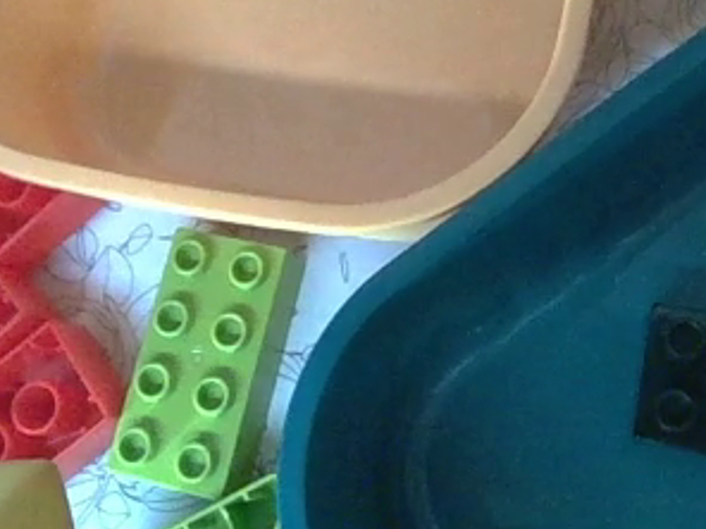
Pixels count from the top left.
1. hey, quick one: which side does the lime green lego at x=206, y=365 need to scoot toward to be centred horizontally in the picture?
Right
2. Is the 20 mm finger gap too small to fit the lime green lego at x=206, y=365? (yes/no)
Yes
